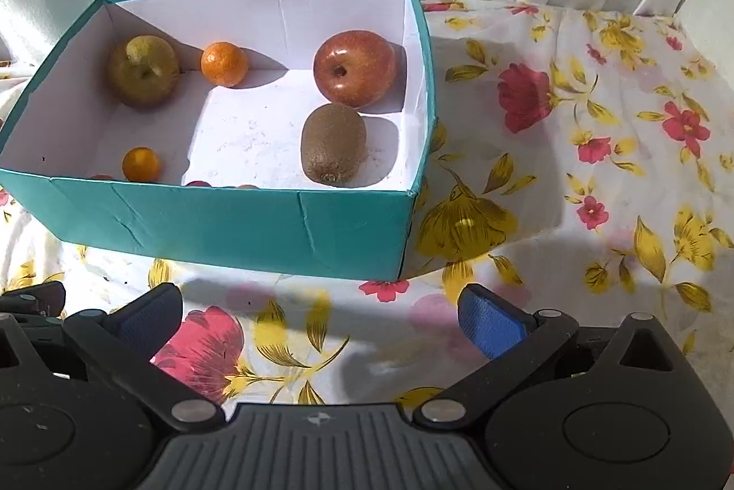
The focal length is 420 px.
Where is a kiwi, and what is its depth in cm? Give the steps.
Pixel: (332, 144)
Endpoints: (301, 143), (365, 145)
Size in the image = √((365 − 301)² + (145 − 143)²) = 64 px
Actual size ≈ 4.7 cm
Depth = focal length × actual size ÷ size in the image = 420 × 4.7 ÷ 64 = 30.8 cm
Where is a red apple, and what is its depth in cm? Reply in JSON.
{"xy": [354, 67], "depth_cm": 31.7}
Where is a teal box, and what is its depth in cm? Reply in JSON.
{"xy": [222, 223], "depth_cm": 22.6}
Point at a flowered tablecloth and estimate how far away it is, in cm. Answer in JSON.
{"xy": [596, 120], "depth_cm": 32.9}
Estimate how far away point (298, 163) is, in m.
0.331
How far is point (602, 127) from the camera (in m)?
0.325
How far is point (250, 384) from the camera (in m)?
0.244
